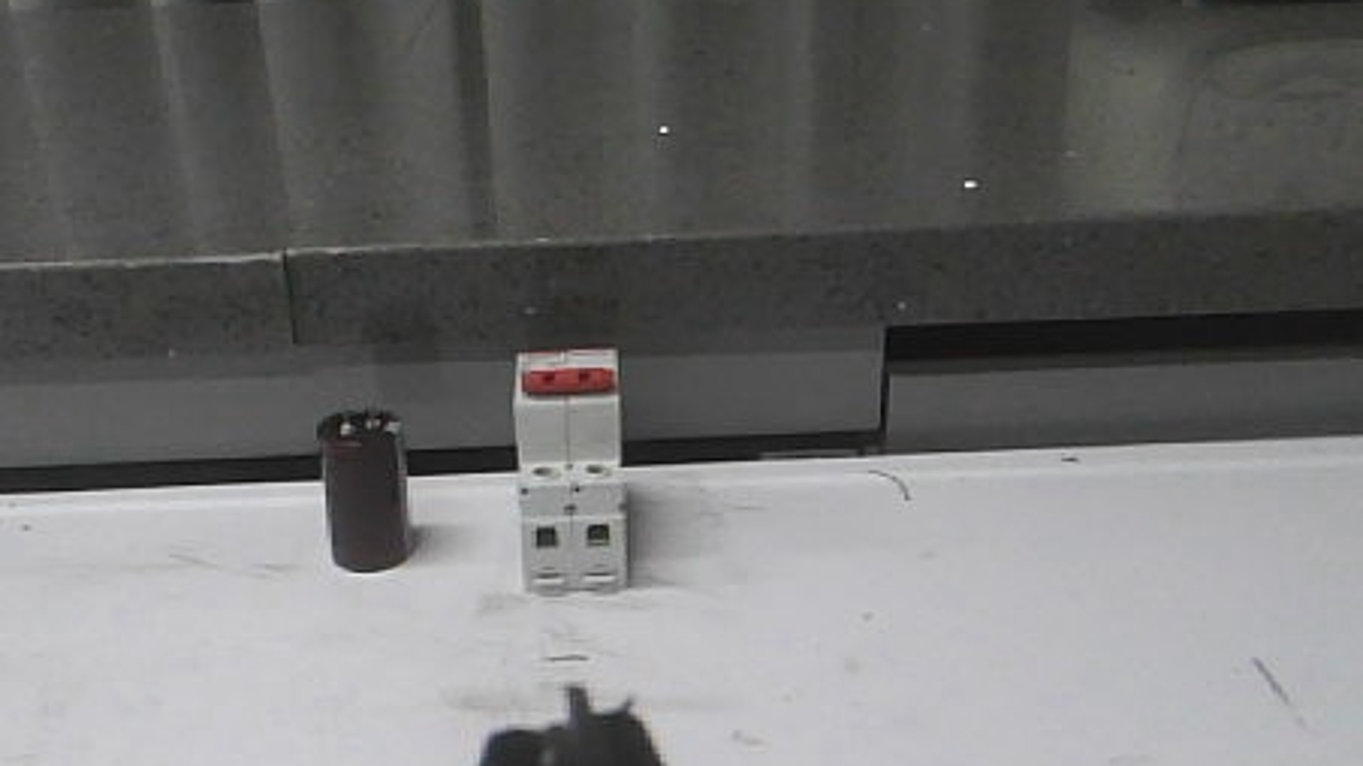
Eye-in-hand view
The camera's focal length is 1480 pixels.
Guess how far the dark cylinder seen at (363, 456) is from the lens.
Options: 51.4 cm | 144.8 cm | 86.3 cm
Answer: 51.4 cm
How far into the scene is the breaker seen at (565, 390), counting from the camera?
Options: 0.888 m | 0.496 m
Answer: 0.496 m
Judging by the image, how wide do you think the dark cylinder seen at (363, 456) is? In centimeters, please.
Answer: 2.7 cm
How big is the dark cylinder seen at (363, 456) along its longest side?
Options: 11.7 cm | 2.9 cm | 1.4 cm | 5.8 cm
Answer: 5.8 cm
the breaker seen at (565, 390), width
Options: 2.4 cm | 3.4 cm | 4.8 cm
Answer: 3.4 cm
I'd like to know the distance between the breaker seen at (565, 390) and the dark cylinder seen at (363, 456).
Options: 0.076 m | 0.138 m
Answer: 0.076 m
